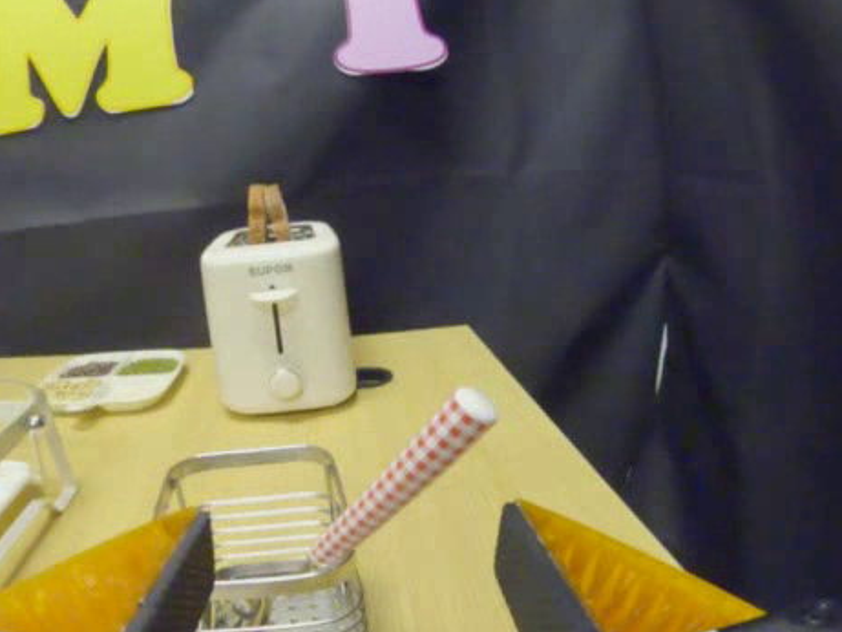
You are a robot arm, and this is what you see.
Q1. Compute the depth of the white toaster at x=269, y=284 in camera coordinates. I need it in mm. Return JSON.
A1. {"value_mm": 456}

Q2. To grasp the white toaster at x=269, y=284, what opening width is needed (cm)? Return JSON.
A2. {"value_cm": 11.2}

